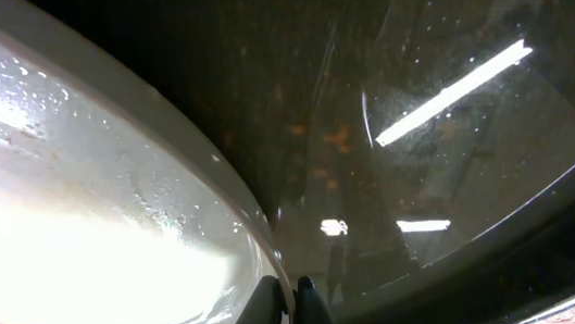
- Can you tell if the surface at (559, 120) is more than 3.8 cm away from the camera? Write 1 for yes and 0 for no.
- 1
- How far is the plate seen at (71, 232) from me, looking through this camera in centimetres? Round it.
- 11 cm
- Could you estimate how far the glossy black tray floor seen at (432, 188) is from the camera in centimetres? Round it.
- 10 cm
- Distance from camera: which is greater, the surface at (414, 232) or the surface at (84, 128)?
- The surface at (414, 232)
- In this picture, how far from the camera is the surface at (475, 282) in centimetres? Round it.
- 12 cm
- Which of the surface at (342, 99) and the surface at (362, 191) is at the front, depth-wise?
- The surface at (342, 99)
